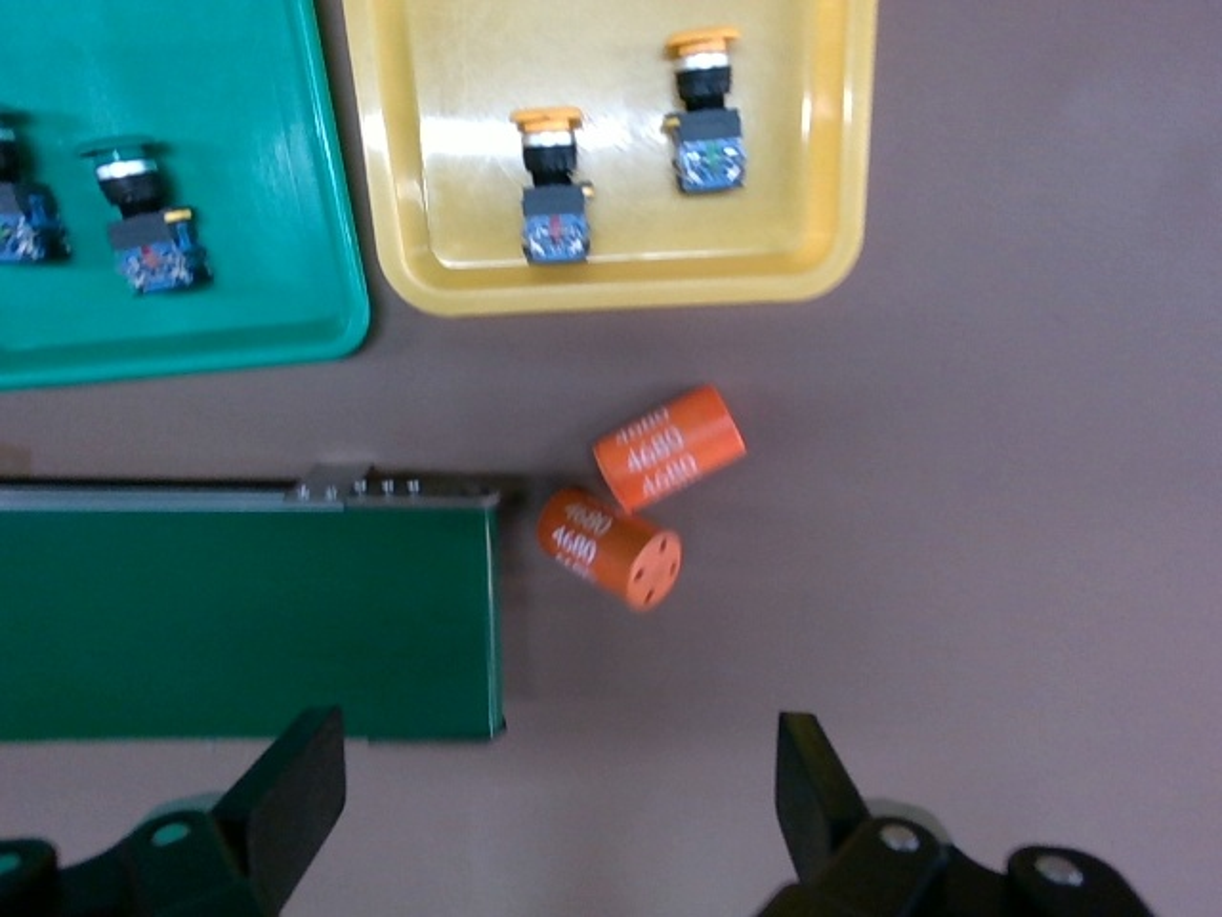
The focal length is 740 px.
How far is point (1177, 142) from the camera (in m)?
0.424
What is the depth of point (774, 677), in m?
0.525
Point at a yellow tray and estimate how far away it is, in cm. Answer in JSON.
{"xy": [443, 67], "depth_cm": 39.5}
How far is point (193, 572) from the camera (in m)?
0.403
